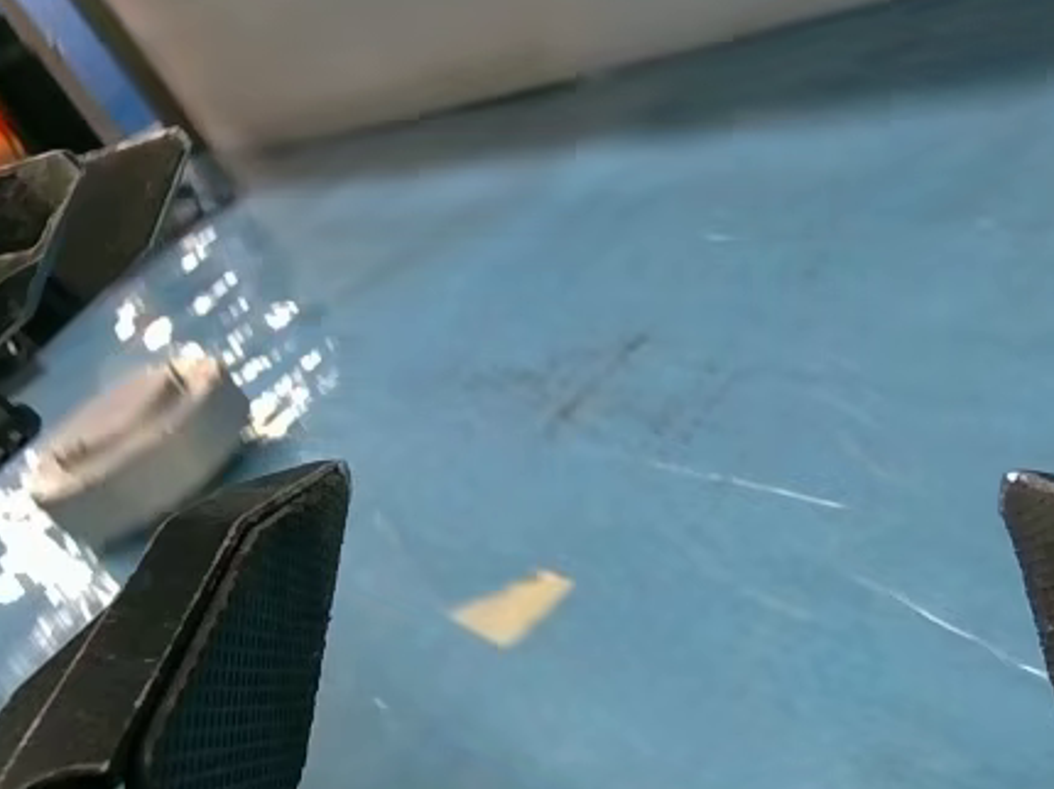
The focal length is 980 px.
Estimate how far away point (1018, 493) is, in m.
0.102
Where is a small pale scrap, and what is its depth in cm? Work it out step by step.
Location: (503, 616)
Edge pixels: (474, 632), (572, 586)
Size in pixels = √((572 - 474)² + (632 - 586)²) = 108 px
Actual size ≈ 3.1 cm
Distance = focal length · actual size / size in pixels = 980 · 3.1 / 108 = 28.1 cm
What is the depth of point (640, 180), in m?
0.499
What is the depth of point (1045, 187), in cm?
32.3
